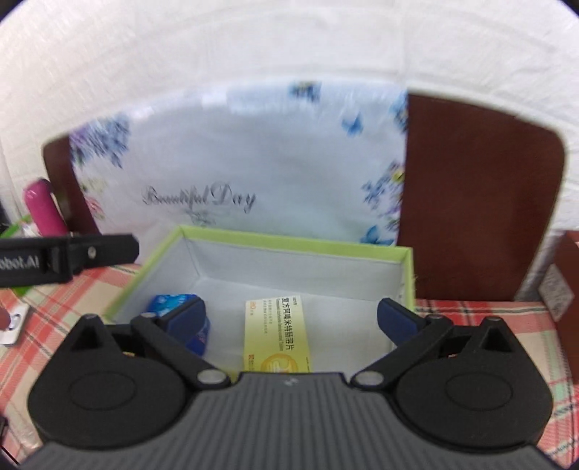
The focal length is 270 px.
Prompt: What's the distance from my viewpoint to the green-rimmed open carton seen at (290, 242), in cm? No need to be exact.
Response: approx. 28 cm

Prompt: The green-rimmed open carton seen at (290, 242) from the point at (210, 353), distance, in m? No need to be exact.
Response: approx. 0.15 m

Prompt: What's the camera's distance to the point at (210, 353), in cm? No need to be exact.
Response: approx. 27 cm

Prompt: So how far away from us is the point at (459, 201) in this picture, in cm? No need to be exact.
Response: approx. 24 cm

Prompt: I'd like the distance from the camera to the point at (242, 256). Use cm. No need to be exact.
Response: approx. 31 cm

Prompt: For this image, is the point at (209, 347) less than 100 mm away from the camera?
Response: no

